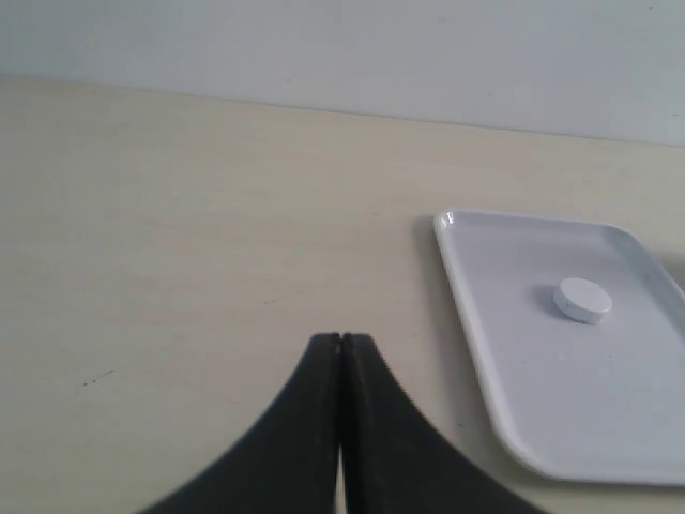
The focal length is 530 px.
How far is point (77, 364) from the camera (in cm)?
31.1
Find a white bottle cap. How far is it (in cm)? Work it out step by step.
Pixel: (581, 299)
Opposite edges: (562, 280), (601, 319)
Size in pixels = sqrt((601 - 562)^2 + (319 - 280)^2) = 55 px
Real size: about 3.8 cm
Depth = focal length * real size / size in pixels = 530 * 3.8 / 55 = 36.6 cm
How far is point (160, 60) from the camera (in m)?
0.603
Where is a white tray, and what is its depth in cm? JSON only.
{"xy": [585, 398], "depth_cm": 32.2}
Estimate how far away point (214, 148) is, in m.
0.537
